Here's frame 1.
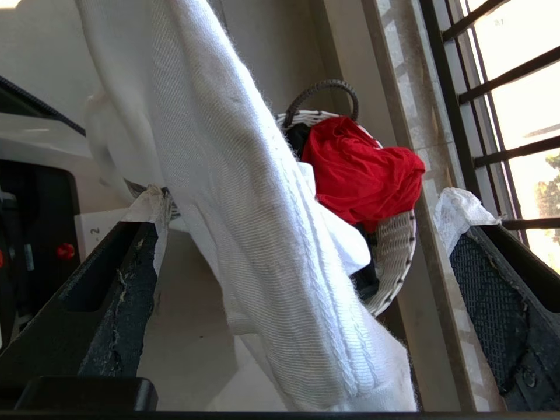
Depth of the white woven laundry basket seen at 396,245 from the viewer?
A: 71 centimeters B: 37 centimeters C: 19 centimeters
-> A
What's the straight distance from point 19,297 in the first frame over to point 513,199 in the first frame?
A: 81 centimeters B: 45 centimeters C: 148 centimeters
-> A
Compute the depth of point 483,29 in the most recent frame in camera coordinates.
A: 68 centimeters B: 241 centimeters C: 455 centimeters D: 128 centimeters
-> A
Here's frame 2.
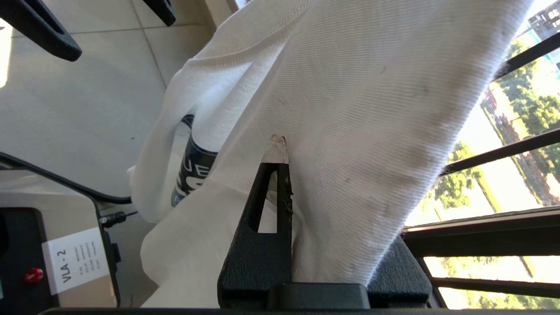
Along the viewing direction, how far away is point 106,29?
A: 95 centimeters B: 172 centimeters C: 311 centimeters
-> A
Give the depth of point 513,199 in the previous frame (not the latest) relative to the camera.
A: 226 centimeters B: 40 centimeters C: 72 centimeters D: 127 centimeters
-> C
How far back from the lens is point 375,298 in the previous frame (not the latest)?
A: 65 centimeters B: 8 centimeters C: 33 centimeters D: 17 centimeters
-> A
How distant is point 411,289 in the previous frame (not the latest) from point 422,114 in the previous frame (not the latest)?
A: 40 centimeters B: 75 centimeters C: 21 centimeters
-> A
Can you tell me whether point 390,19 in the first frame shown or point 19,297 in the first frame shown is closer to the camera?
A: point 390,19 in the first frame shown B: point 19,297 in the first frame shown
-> B
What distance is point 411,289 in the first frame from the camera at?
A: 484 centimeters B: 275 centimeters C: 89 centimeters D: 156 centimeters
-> C
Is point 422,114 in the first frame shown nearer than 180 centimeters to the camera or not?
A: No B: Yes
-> B
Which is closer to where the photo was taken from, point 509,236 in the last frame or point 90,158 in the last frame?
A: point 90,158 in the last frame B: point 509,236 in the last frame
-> B
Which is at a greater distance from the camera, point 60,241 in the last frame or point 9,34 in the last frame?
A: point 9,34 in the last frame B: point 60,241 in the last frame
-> A
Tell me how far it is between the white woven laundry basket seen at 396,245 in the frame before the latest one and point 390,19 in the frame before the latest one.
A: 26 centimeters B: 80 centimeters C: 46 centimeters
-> C
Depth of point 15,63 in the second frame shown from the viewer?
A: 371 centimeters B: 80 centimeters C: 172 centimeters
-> B
